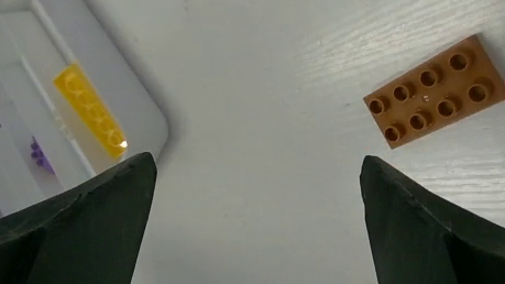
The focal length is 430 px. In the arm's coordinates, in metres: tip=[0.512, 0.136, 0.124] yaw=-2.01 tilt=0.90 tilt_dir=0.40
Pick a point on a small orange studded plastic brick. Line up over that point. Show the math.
Small orange studded plastic brick: at (457, 84)
Where the gripper would land: (394, 101)
Offset right in the picture: about 0.028 m
Offset up in the picture: about 0.013 m
Picture right, in the arm's axes = (cos(yaw), sin(yaw)) = (cos(-2.01), sin(-2.01)) = (-0.425, -0.905)
Picture up, in the arm's axes = (-sin(yaw), cos(yaw)) = (0.905, -0.425)
Move = offset right * picture right + offset up * picture up = 0.028 * (-0.425, -0.905) + 0.013 * (0.905, -0.425) = (0.000, -0.031) m
New position = tip + move = (0.512, 0.136) + (0.000, -0.031) = (0.512, 0.105) m
Length of the move = sqrt(0.000^2 + (-0.031)^2) = 0.031 m
Lined up to begin with (within 0.02 m)? 0.031 >= 0.02, so no
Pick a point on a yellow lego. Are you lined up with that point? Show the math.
Yellow lego: at (73, 84)
Where the gripper would land: (394, 101)
Offset right in the picture: about -0.301 m
Offset up in the picture: about -0.040 m (measured in the arm's xy plane; from this camera angle, the point appears above the landing spot)
Picture right, in the arm's axes = (cos(yaw), sin(yaw)) = (cos(-2.01), sin(-2.01)) = (-0.425, -0.905)
Picture up, in the arm's axes = (-sin(yaw), cos(yaw)) = (0.905, -0.425)
Move = offset right * picture right + offset up * picture up = -0.301 * (-0.425, -0.905) + (-0.040) * (0.905, -0.425) = (0.092, 0.289) m
New position = tip + move = (0.512, 0.136) + (0.092, 0.289) = (0.604, 0.425) m
Length of the move = sqrt(0.092^2 + 0.289^2) = 0.303 m
Lined up (within 0.02 m)? 0.303 >= 0.02, so no
